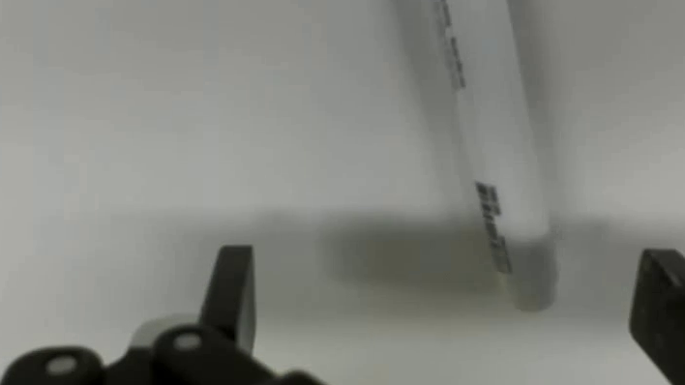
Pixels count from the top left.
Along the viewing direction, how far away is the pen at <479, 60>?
0.153 m

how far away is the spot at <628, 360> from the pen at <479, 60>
0.105 m

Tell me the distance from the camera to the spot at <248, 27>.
0.162 m

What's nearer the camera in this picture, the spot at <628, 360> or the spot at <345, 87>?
the spot at <345, 87>

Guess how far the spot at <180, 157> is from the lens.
0.177 m

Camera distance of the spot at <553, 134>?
0.173 m

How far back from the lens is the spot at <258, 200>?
0.182 m

